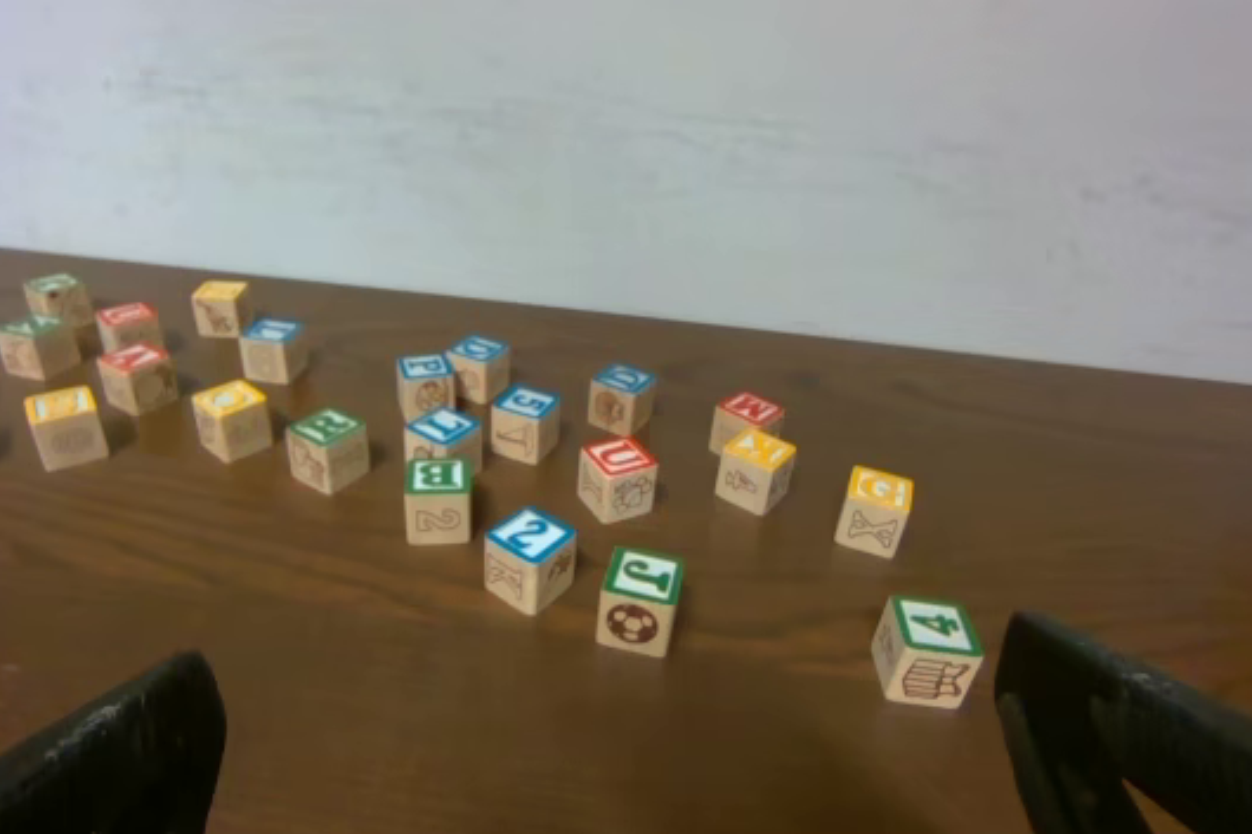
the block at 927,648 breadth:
4 centimeters.
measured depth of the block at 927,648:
29 centimeters.
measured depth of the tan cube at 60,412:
39 centimeters.
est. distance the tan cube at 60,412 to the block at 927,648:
42 centimeters.
